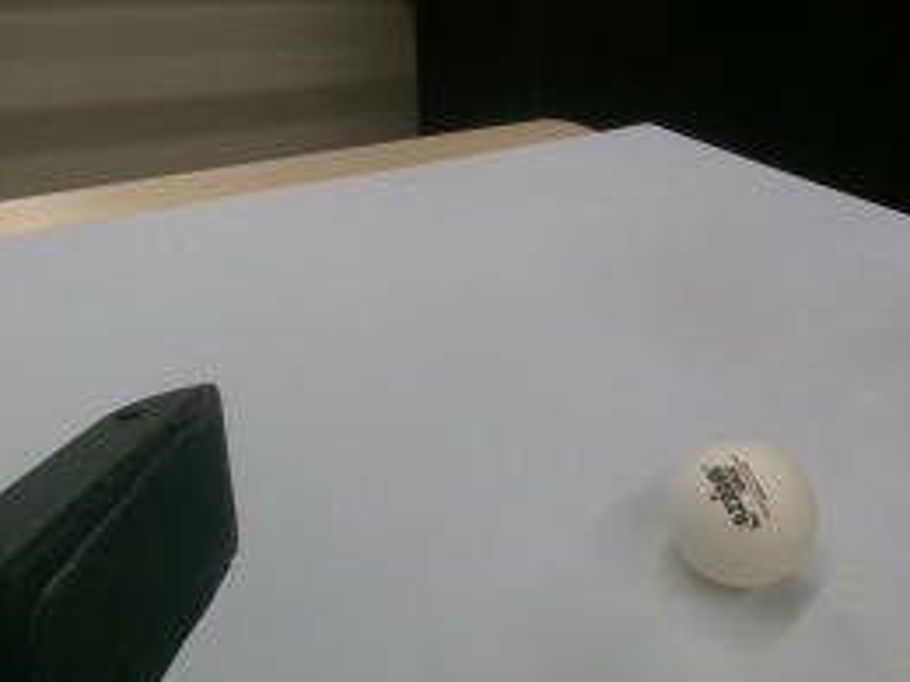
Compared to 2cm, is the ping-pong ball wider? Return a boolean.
true
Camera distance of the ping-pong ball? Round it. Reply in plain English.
It's about 19cm away.
